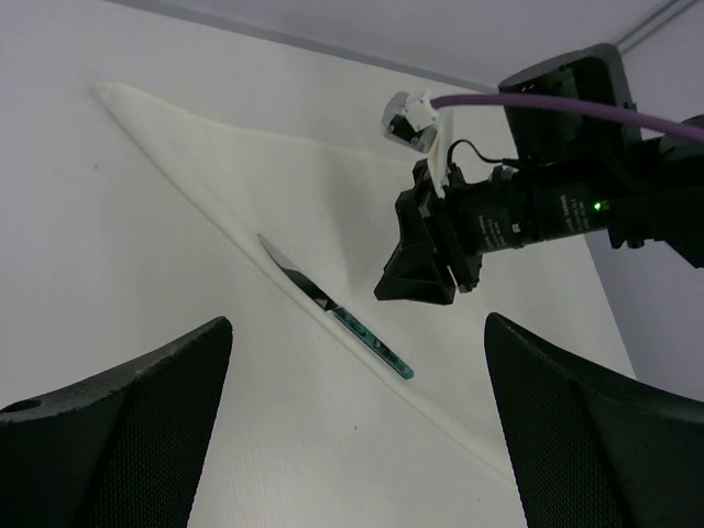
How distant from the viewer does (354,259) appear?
1.689 ft

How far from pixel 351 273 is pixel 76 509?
17.23 inches

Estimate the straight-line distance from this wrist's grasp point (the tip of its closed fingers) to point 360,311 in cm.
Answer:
34.6

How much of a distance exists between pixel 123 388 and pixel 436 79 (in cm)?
75.3

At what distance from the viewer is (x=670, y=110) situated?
725 mm

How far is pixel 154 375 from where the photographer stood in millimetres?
94

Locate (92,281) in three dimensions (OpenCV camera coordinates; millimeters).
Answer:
(-229, 13, 369)

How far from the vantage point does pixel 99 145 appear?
16.11 inches

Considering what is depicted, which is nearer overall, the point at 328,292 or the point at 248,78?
the point at 328,292

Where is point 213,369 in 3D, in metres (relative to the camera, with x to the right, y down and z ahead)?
(-0.044, 0.032, 0.132)

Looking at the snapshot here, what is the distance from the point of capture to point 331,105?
0.58 m

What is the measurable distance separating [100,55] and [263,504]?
1.541ft

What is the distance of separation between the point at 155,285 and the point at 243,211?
4.73 inches

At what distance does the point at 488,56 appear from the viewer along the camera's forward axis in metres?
0.73

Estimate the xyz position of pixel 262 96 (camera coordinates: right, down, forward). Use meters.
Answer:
(-0.117, -0.208, 0.526)

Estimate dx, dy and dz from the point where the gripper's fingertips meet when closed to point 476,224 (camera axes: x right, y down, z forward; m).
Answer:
(0.090, -0.049, 0.171)

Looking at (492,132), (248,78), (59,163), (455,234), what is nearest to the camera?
(455,234)

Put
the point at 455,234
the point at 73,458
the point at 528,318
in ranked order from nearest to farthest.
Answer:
1. the point at 73,458
2. the point at 455,234
3. the point at 528,318

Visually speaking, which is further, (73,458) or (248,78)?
(248,78)

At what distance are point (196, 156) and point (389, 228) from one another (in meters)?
0.25

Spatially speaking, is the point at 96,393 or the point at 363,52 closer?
the point at 96,393

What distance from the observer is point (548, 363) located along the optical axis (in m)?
0.10

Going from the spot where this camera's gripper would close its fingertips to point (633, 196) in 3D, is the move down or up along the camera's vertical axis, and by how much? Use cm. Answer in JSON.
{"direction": "up", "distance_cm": 5.9}

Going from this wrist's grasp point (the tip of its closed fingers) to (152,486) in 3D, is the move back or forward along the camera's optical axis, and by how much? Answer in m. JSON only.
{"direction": "back", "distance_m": 0.056}

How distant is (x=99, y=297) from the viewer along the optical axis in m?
0.37

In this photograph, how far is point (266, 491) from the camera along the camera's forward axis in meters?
0.38

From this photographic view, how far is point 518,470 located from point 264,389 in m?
0.33
